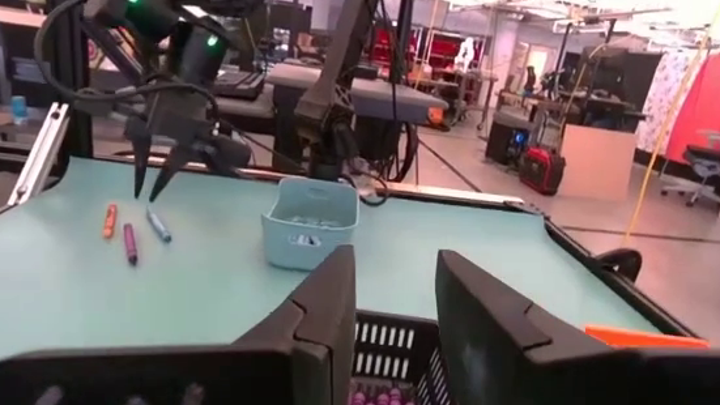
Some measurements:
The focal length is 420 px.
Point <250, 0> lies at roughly 0.450m from the camera.
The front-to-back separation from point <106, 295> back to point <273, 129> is 0.672m.
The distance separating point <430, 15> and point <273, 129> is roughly 3.692m.
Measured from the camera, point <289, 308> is 0.072m away.
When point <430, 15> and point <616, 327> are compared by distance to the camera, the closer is point <616, 327>.
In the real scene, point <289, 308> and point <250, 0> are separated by 0.457m, point to point.
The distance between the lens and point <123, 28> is 0.409m.
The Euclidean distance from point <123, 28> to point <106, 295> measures 0.256m.
